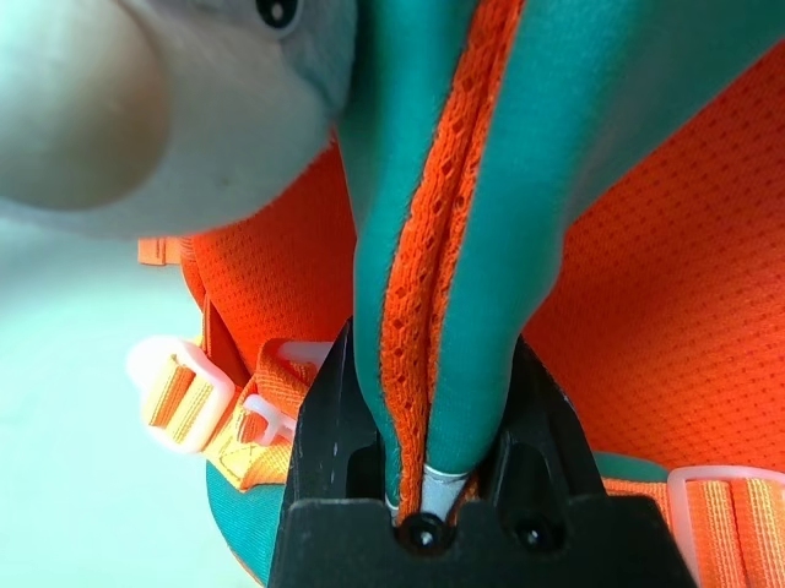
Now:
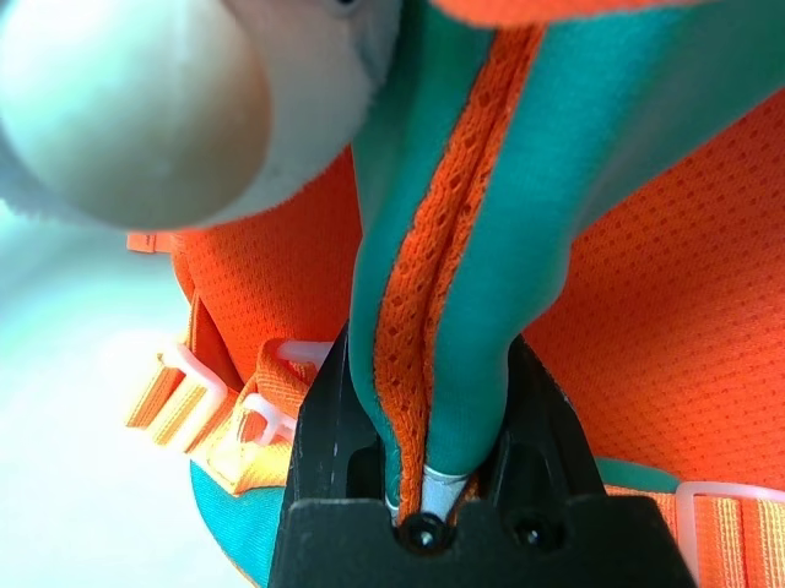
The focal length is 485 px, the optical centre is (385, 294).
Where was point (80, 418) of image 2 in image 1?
[88, 425]
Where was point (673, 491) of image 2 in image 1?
[665, 480]
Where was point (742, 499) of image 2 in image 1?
[731, 480]
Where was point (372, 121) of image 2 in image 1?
[345, 123]
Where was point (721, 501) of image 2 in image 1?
[711, 484]
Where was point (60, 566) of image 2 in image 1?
[72, 569]
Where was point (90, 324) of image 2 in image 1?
[96, 333]
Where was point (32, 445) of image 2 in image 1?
[43, 452]
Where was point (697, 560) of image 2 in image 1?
[688, 542]
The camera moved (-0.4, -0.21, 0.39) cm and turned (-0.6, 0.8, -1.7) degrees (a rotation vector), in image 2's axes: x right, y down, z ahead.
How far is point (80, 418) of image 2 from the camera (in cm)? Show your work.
Match in image 1: (88, 425)
Lens distortion: small
Without the rotation = (88, 425) rotated by (0.6, -0.8, 1.7) degrees = (76, 412)
Disparity in y = 412 - 418 = -6 px, too small to triangulate
Depth by eye ≈ 22.4 cm
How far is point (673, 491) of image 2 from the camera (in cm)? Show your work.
Match in image 1: (665, 480)
Lens distortion: small
Without the rotation = (665, 480) rotated by (0.6, -0.8, 1.7) degrees = (649, 481)
Disparity in x = 649 - 673 = -24 px
Pixels from centre = 649 - 385 = 264 px
Depth = (focal length · move right - pixels from centre · move ahead) / disparity = (485 · (-0.4) - 264 · 0.39) / (-24) = (-194 - 102.96) / (-24) = -296.96 / (-24) = 12.4 cm
